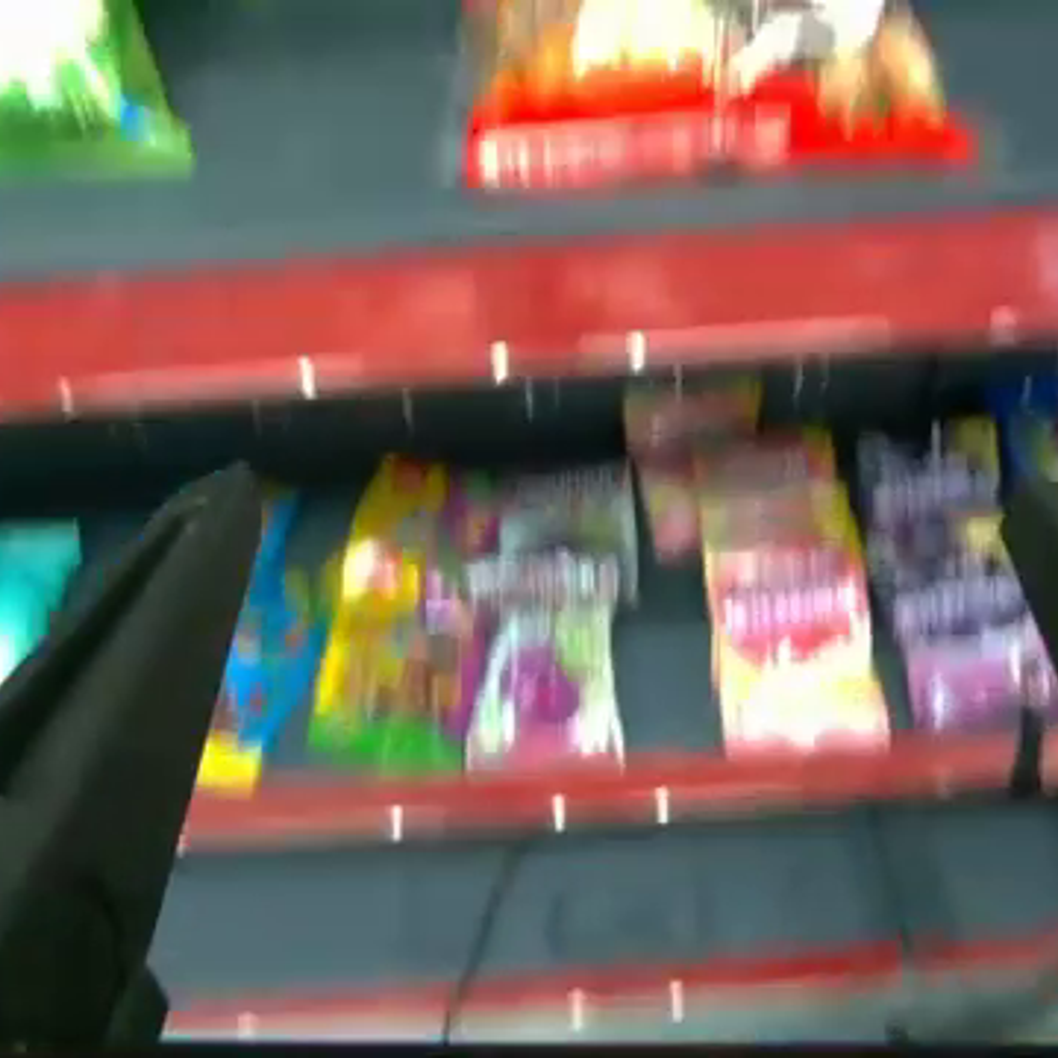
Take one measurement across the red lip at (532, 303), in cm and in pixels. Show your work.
True span: about 4.2 cm
Endpoints: (528, 247), (537, 373)
Span in the image = sqrt((537 - 528)^2 + (373 - 247)^2) = 126 px
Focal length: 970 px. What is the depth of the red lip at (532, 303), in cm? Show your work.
Distance from the camera = focal length * true span / span in the image = 970 * 4.2 / 126 = 32.3 cm
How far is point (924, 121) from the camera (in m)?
0.330
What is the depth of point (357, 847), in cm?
99.4
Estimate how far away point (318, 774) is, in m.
0.656
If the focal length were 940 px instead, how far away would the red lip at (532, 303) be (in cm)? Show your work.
Distance from the camera = focal length * true span / span in the image = 940 * 4.2 / 126 = 31.3 cm
